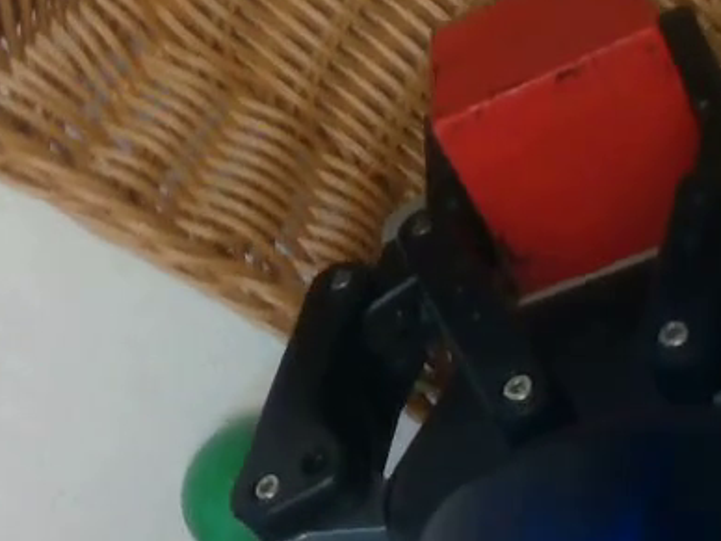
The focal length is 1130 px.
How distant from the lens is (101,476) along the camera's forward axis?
14.78 inches

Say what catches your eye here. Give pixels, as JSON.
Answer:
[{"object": "red block", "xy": [563, 125]}]

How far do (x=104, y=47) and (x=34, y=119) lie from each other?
29 millimetres

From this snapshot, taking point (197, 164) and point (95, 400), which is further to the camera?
point (95, 400)

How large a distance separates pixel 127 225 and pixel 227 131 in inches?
1.56

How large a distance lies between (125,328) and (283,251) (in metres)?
0.089

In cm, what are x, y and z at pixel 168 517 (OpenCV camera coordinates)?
(-6.4, 8.2, 38.3)

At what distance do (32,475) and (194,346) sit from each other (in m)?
0.073

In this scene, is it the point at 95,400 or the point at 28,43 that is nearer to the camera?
the point at 28,43

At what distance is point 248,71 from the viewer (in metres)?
0.296

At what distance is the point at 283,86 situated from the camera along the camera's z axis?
0.296 metres

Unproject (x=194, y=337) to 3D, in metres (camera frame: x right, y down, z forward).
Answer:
(-0.051, 0.020, 0.350)

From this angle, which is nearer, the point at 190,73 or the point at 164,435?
the point at 190,73

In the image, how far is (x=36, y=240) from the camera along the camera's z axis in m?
0.336

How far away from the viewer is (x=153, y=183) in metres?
0.276

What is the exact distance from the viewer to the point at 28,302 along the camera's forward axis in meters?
0.345

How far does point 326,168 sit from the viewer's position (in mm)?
298

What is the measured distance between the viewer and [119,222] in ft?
0.877
